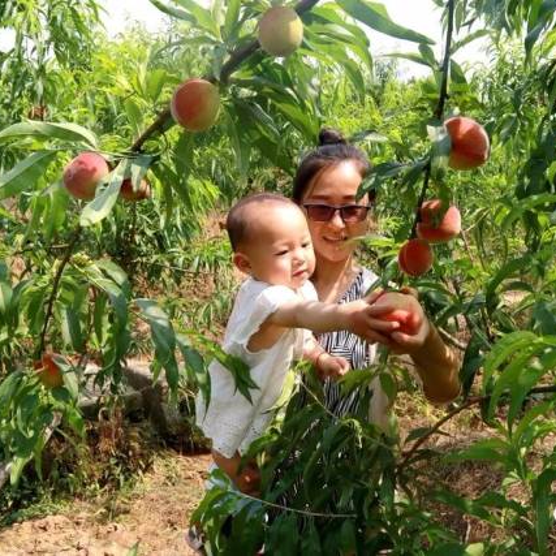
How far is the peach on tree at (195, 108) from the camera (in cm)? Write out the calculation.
Endpoints: (195, 78), (195, 131)
Actual size ~ 6.5 cm
Size in pixels = 131 - 78 = 53 px
Focal length ~ 670 px
Depth = focal length * actual size / size in pixels = 670 * 6.5 / 53 = 82.2 cm
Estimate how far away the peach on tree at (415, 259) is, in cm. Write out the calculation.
Endpoints: (415, 237), (415, 276)
Actual size ~ 5.6 cm
Size in pixels = 276 - 237 = 39 px
Depth = focal length * actual size / size in pixels = 670 * 5.6 / 39 = 96.2 cm
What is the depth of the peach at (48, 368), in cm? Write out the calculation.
Endpoints: (43, 353), (56, 387)
Actual size ~ 6.0 cm
Size in pixels = sqrt((56 - 43)**2 + (387 - 353)**2) = 36 px
Depth = focal length * actual size / size in pixels = 670 * 6.0 / 36 = 111.7 cm
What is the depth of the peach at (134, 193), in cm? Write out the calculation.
Endpoints: (120, 189), (150, 189)
Actual size ~ 4.1 cm
Size in pixels = 150 - 120 = 30 px
Depth = focal length * actual size / size in pixels = 670 * 4.1 / 30 = 91.6 cm
